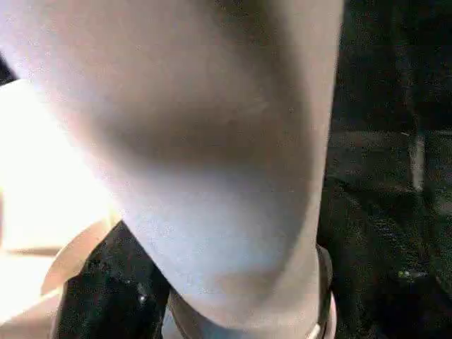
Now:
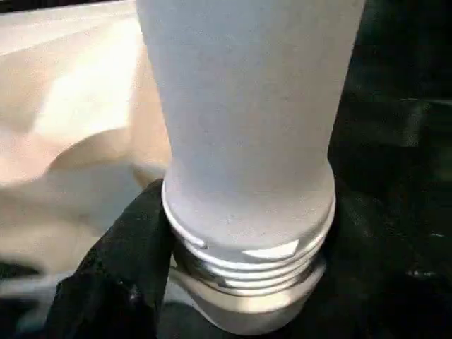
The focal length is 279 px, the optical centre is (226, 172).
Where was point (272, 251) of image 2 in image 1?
out of view
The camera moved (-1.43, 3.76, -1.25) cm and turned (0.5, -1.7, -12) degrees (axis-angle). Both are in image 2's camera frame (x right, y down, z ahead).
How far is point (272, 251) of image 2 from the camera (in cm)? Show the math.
In image 1: out of view, so can't triangulate
Depth by eye ≈ 7.3 cm
